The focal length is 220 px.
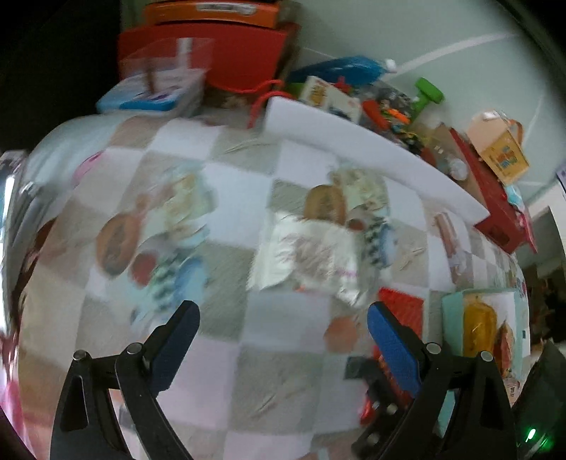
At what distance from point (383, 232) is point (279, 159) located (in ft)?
0.40

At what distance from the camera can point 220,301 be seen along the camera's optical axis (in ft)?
0.45

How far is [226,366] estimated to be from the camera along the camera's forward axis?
12.1 centimetres

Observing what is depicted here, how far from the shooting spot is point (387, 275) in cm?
18.2

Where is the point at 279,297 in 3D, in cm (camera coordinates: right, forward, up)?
(-0.1, 14.9, -3.8)

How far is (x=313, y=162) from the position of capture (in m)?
0.20

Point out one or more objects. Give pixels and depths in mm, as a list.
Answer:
- silver-white snack packet [311,258]: 148 mm

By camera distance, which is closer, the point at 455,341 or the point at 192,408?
the point at 192,408

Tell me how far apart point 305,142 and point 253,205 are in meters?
0.12

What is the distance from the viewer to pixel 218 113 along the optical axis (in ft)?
1.02

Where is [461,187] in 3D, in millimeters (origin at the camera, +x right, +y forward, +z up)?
(384, 334, 120)

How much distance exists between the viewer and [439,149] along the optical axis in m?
0.33

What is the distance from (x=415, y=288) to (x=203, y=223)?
205 millimetres

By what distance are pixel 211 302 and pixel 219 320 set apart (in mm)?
13

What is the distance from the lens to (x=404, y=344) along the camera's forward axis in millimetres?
71

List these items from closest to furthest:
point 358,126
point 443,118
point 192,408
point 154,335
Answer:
point 154,335
point 192,408
point 358,126
point 443,118

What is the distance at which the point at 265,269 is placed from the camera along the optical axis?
0.489ft

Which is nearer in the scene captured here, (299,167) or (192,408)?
(192,408)
